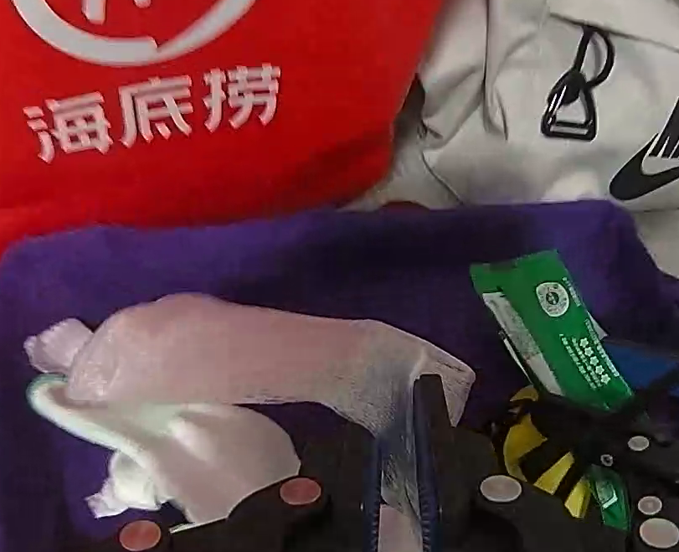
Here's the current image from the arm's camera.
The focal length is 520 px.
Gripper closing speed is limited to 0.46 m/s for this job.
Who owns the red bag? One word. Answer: Unknown
how much further back is pixel (x=526, y=119) compared to pixel (x=281, y=85)
No need to be exact. Write numbers in words. Answer: sixty-two millimetres
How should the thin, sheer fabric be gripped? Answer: Gently, to avoid snagging it
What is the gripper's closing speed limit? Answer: 0.46 m/s
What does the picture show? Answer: A black gripper is over a purple surface holding pale sheer fabric items and a green packet, with a red bag and a pale Nike item behind.
Pick the farther one: pixel (x=311, y=549) or the sachet @ (x=550, y=340). Answer: the sachet @ (x=550, y=340)
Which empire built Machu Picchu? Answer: The Inca Empire built Machu Picchu.
distance from camera to pixel (x=429, y=227)? No need to be exact. Write numbers in words. Answer: two hundred forty-four millimetres
